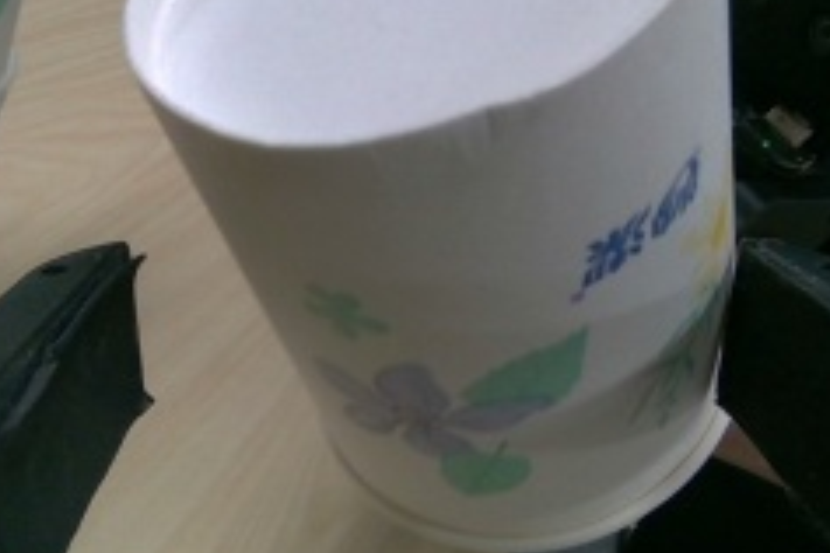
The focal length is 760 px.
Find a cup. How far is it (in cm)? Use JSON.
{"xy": [425, 8], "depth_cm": 6.5}
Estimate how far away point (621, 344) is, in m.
0.080
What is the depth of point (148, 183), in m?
0.352
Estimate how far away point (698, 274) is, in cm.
8.2
